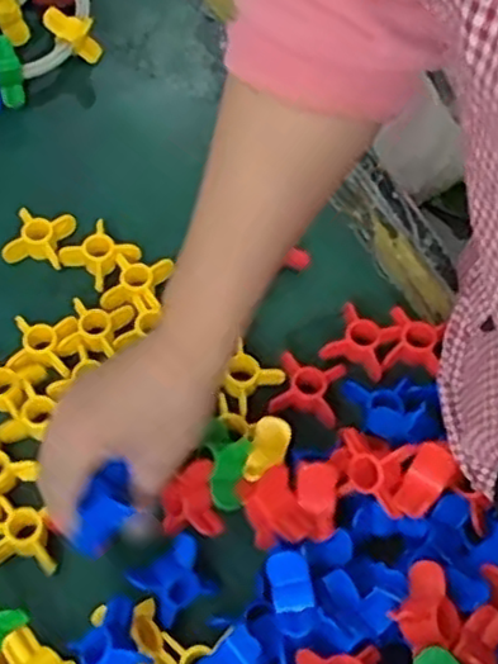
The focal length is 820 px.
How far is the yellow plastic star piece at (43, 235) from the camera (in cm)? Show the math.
Opposite edges: (2, 257), (75, 218)
Actual size ≈ 5.9 cm
Size in the image = √((75 − 2)² + (257 − 218)²) = 83 px
Depth = focal length × actual size / size in the image = 820 × 5.9 / 83 = 58.3 cm
